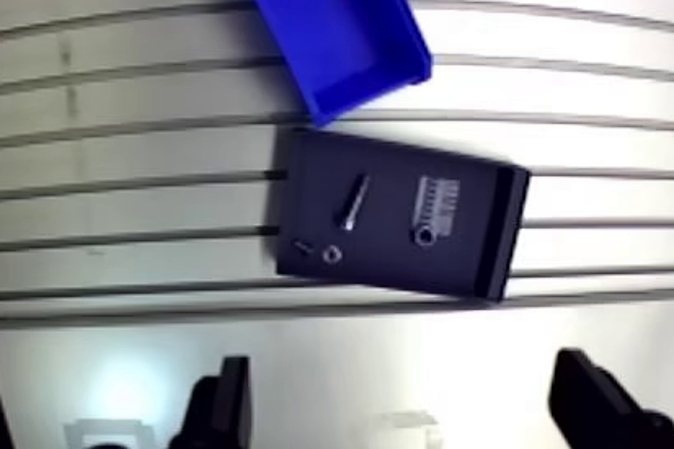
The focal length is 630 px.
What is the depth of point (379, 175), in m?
0.536
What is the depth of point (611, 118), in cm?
52.6
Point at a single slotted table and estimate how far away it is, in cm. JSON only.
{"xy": [95, 144], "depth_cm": 52.6}
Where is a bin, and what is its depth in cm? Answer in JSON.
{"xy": [341, 41], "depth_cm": 49.8}
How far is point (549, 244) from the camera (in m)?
0.566
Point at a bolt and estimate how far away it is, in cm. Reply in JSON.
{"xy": [351, 200], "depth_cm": 53.8}
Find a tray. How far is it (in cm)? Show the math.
Pixel: (498, 227)
Edges: (282, 198), (517, 236)
Size in the image = √((517 − 282)² + (236 − 198)²) = 238 px
Actual size ≈ 21.1 cm
Depth = focal length × actual size / size in the image = 630 × 21.1 / 238 = 55.9 cm
